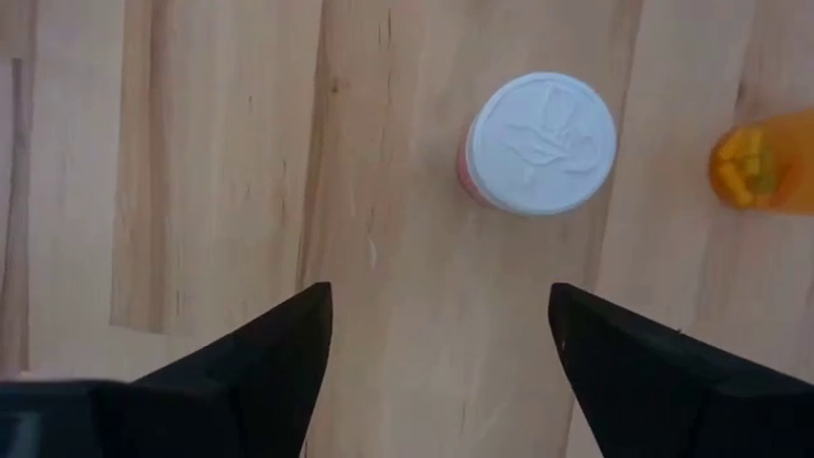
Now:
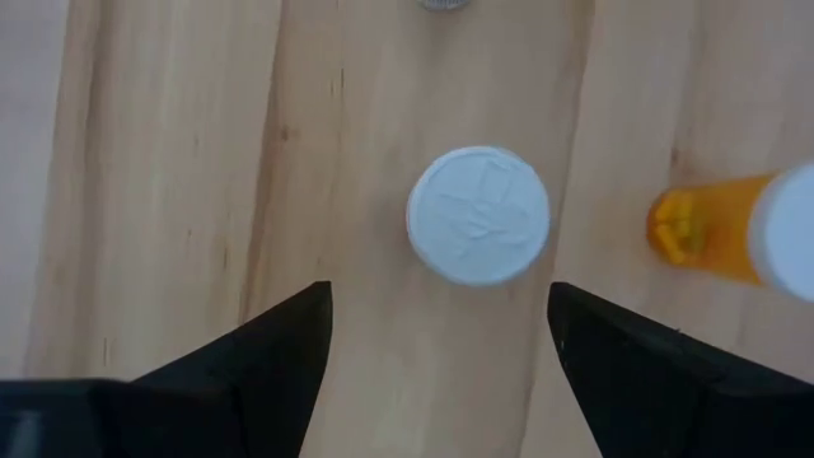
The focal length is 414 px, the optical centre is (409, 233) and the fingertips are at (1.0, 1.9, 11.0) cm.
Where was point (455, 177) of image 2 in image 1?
[519, 104]
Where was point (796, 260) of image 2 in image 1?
out of view
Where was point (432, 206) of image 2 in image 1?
[495, 136]
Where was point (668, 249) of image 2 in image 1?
[733, 190]
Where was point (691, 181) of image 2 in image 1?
[759, 118]
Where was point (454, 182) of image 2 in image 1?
[518, 110]
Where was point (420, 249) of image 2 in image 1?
[480, 181]
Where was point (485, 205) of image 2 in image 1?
[549, 131]
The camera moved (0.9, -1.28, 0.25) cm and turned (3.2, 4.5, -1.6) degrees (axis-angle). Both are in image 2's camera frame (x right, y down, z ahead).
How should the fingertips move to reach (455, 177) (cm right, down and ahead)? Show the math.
Same point in image 1: (519, 104)
Lens distortion: small
Without the rotation = (519, 104) rotated by (-3.2, -4.5, 1.6) degrees = (487, 134)
Parallax in y = 134 - 177 = -43 px
Pixels from centre = 134 - 233 = -99 px
Depth = (focal length * move down - pixels from centre * move ahead) / parallax = (414 * (-1.28) - (-99) * 0.25) / (-43) = (-529.92 - (-24.75)) / (-43) = -505.17 / (-43) = 11.7 cm
Right of the camera = (x - centre x) * depth / focal length = (455 - 409) * 11.7 / 414 = 1.3 cm
Down from the camera = (y - centre y) * depth / focal length = (177 - 233) * 11.7 / 414 = -1.6 cm
Offset = (right, down, depth) - fingertips = (1.3, -1.6, 11.7) - (1.0, 1.9, 11.0) = (0.3, -3.5, 0.7) cm
Would closing now pinch that exact spot? no
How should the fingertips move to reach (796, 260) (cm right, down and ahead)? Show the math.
Same point in image 1: out of view, so can't triangulate
Estimated depth ≈ 13.0 cm
Right of the camera ≈ 12.3 cm
Down from the camera ≈ 0.9 cm
Offset = (right, down, depth) - fingertips = (12.3, 0.9, 13.0) - (1.0, 1.9, 11.0) = (11.3, -1.0, 2.0) cm
Would closing now pinch that exact spot? no
